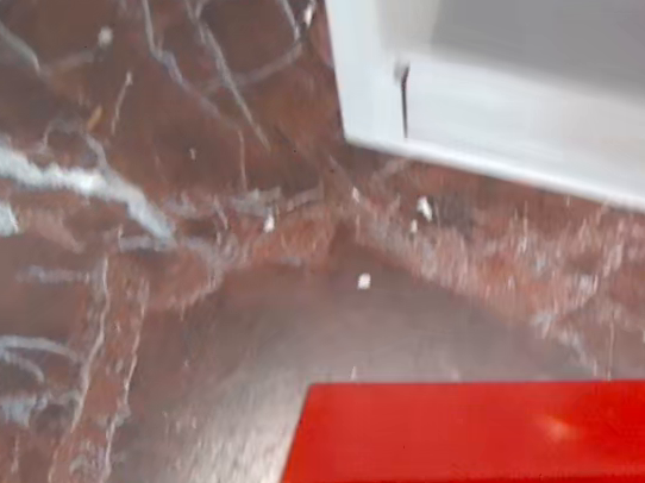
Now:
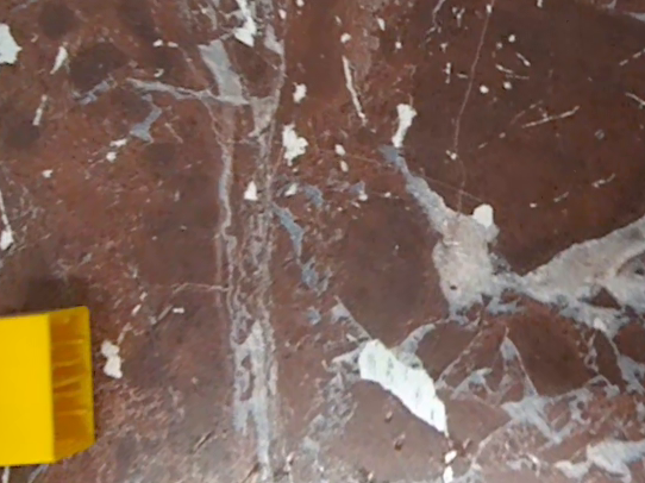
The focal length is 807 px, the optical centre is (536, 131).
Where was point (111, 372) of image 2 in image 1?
out of view
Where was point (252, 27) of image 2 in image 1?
out of view
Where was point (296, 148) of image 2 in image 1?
out of view
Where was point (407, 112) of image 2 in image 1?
out of view
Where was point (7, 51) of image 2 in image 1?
out of view
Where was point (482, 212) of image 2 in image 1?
out of view
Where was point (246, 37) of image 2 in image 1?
out of view
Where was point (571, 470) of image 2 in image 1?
out of view
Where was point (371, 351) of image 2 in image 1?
out of view
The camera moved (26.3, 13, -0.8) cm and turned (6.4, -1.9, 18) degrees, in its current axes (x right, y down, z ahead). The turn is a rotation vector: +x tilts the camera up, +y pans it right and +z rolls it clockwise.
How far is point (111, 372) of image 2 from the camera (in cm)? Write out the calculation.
Same point in image 1: out of view, so can't triangulate
Depth: about 20.0 cm
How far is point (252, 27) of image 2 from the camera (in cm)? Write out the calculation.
Same point in image 1: out of view, so can't triangulate
Depth: about 20.4 cm
